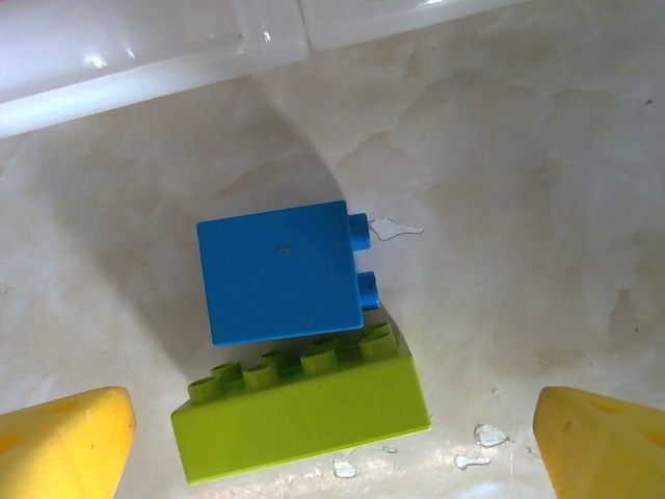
Ranked by vertical place in the image, with rank 1 nearest the top edge, which of the blue lego located at (277, 273) or the lime green lego located at (301, 416) has the lower-numbered rank? -> the blue lego
If the picture were mirrored top-to-bottom, would the lime green lego located at (301, 416) then sit nearer the top edge than the blue lego located at (277, 273)? -> yes
